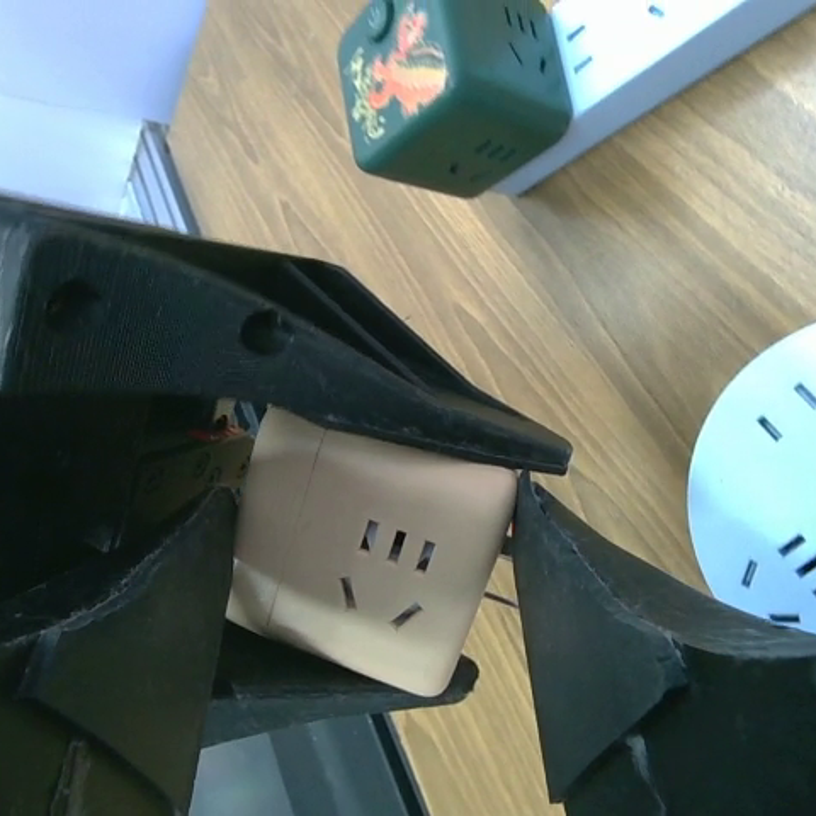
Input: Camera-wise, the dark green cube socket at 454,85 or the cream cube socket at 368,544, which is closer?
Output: The cream cube socket.
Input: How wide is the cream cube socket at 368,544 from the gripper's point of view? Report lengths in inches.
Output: ~2.1 inches.
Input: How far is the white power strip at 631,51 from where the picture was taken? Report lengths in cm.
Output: ~21.5 centimeters.
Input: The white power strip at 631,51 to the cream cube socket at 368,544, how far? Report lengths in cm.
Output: ~18.2 centimeters.
